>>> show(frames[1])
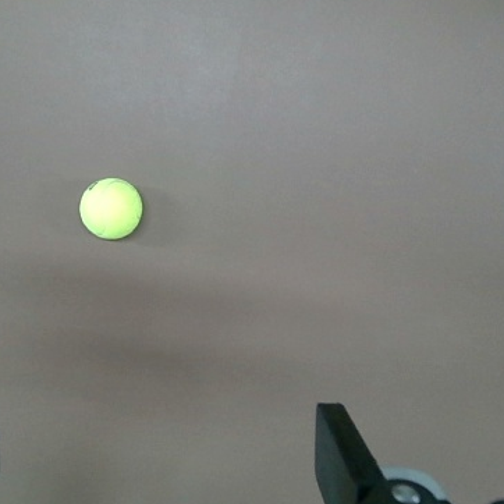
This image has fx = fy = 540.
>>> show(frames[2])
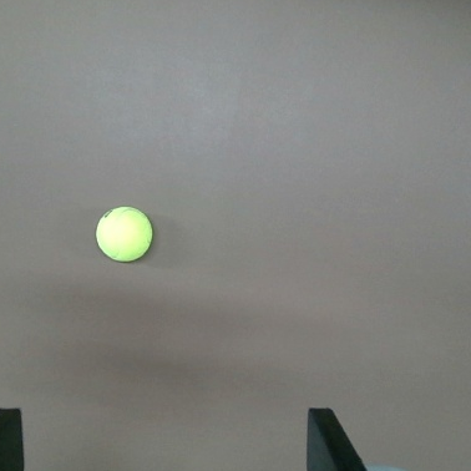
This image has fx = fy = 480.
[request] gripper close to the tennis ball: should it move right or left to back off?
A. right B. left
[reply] A
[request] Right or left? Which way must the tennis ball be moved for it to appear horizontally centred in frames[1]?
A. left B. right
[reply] B
